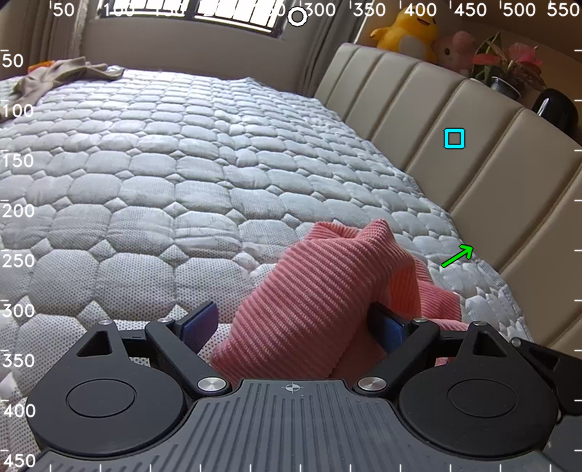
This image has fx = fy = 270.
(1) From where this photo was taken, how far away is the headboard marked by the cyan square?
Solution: 51.9 centimetres
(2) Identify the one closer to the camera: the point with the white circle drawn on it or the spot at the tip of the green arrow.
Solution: The spot at the tip of the green arrow
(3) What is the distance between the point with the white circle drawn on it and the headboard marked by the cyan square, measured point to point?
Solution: 161.9 centimetres
